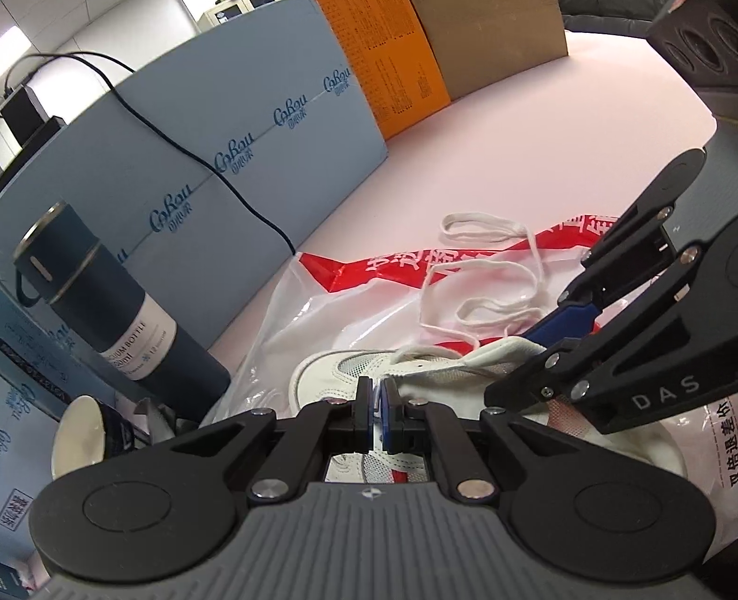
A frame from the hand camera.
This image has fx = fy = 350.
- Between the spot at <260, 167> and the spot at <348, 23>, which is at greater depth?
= spot at <348, 23>
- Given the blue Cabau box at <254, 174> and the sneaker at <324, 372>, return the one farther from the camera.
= blue Cabau box
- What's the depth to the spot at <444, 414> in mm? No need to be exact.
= 102
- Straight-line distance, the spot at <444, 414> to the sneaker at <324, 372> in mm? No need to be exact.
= 99
